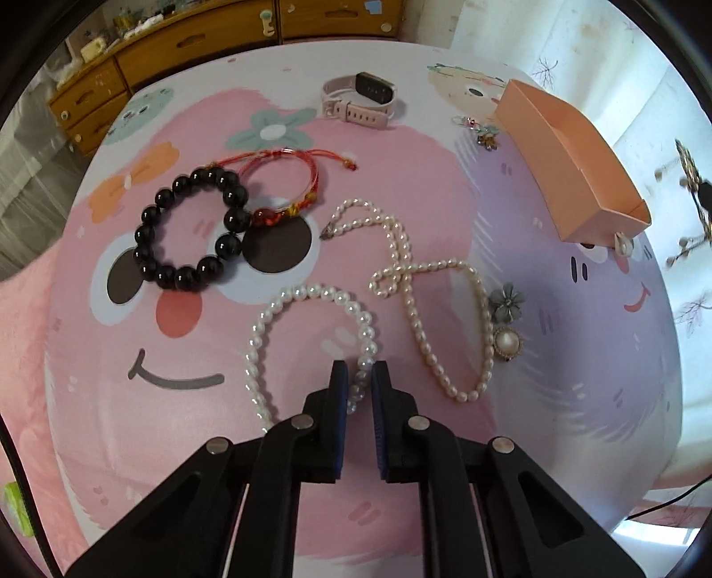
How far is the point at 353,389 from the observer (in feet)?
0.415

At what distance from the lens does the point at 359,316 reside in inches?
5.46

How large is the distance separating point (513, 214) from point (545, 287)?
0.191ft

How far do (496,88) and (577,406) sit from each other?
37.0cm

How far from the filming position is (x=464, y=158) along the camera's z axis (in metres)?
0.181

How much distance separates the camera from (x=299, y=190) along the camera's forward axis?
161 millimetres

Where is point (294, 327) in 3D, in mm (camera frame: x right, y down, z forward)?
(-30, 13, 135)

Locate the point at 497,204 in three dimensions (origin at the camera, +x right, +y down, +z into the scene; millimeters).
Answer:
(103, -70, 169)

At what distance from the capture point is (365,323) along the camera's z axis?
138 mm

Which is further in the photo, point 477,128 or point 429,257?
point 477,128

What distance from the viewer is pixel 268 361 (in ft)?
0.425

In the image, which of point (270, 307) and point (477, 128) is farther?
point (477, 128)

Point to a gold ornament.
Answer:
(690, 178)

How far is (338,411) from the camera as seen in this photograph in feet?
0.278

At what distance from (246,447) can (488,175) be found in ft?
0.738

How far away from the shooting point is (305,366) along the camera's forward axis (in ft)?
0.427

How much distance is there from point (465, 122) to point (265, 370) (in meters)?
0.258

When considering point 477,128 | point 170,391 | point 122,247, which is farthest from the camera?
point 477,128
